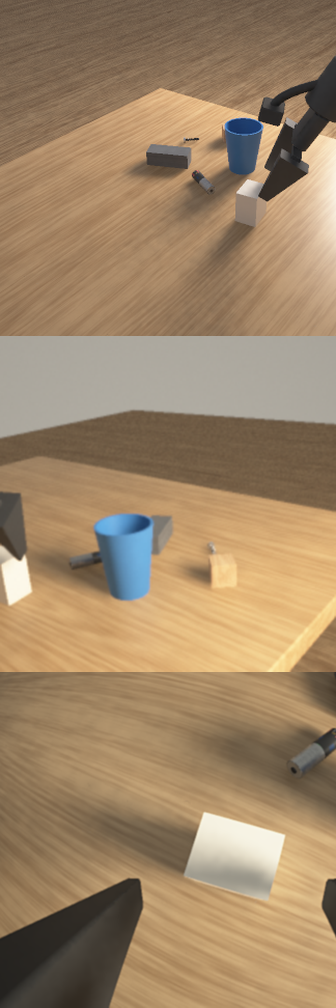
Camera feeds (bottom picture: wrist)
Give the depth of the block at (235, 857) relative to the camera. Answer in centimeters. 13.0cm
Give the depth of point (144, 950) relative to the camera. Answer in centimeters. 18.8cm
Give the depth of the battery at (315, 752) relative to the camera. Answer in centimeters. 17.2cm
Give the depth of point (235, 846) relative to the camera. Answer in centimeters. 13.1cm
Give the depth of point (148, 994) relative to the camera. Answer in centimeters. 17.9cm
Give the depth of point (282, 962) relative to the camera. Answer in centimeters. 16.1cm
